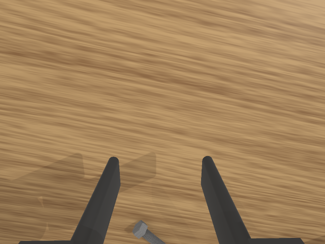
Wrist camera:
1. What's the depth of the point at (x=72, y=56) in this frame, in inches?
Somewhere near 5.9 inches.
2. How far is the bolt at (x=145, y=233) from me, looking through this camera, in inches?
Its depth is about 7.5 inches.
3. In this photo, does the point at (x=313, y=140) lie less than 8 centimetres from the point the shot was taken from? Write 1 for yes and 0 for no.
0
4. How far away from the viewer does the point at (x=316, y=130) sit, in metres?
Around 0.172 metres.
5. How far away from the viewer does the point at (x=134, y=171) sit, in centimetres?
Roughly 18.1 centimetres.
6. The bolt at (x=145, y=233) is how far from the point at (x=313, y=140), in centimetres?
approx 16.2 centimetres
